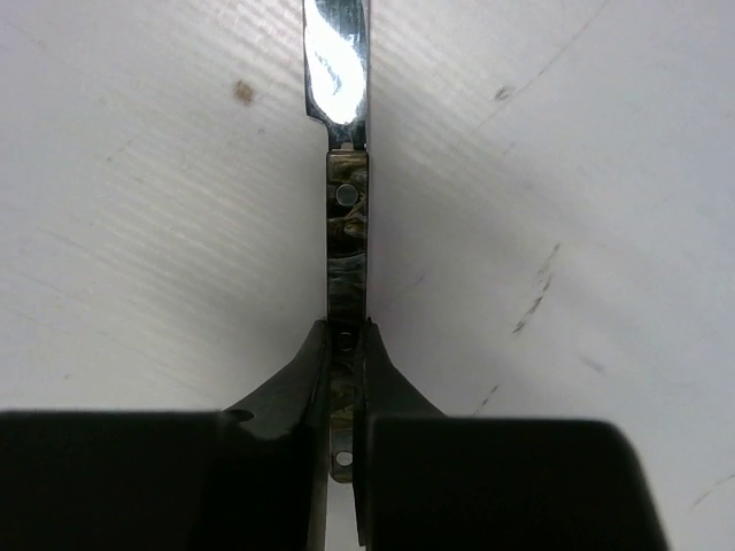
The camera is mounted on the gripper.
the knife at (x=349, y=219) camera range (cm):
13
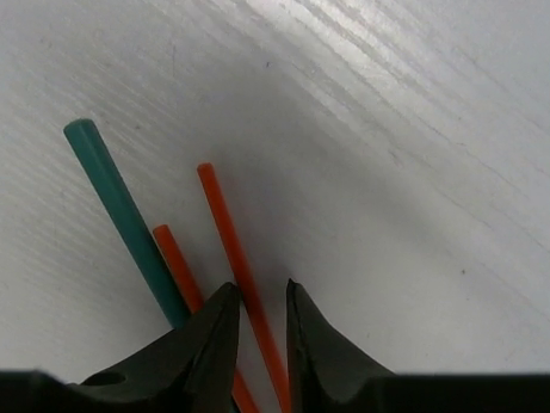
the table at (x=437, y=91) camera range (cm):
13
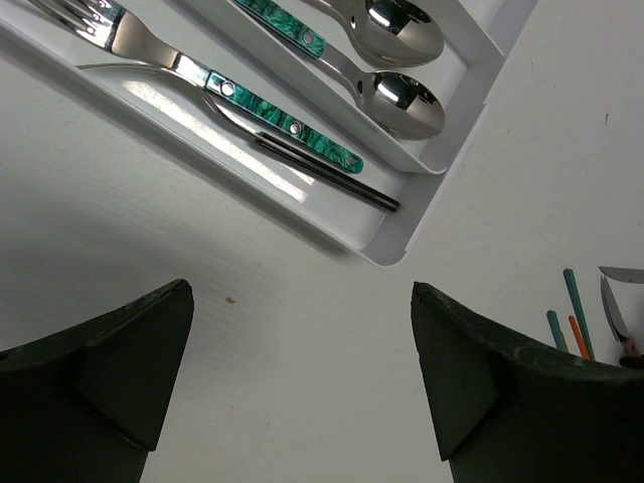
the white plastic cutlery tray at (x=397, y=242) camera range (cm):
27
